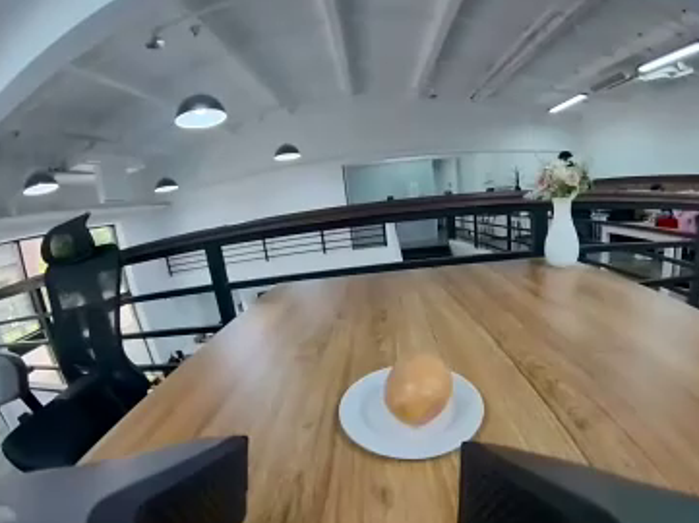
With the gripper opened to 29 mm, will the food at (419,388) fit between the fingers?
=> no
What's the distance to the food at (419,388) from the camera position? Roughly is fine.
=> 10 in
